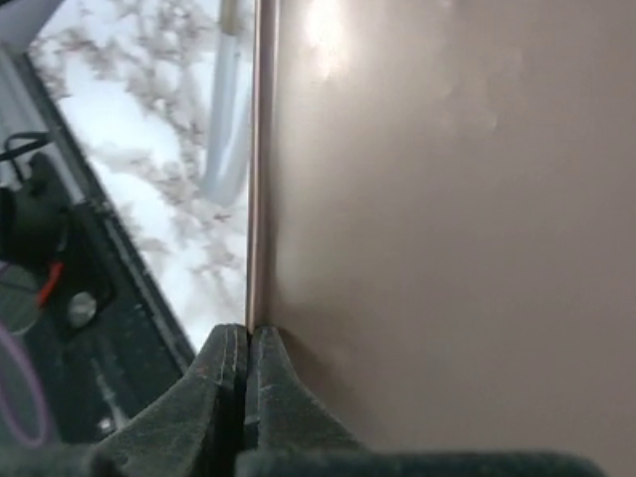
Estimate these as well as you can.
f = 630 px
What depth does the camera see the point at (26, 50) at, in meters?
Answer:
0.68 m.
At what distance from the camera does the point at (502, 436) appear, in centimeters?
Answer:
16 cm.
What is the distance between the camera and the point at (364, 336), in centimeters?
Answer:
15 cm.
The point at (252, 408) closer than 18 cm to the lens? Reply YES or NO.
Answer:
YES.
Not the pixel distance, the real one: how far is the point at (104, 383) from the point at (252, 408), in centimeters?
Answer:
44 cm.
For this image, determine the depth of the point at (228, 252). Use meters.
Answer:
0.47 m.
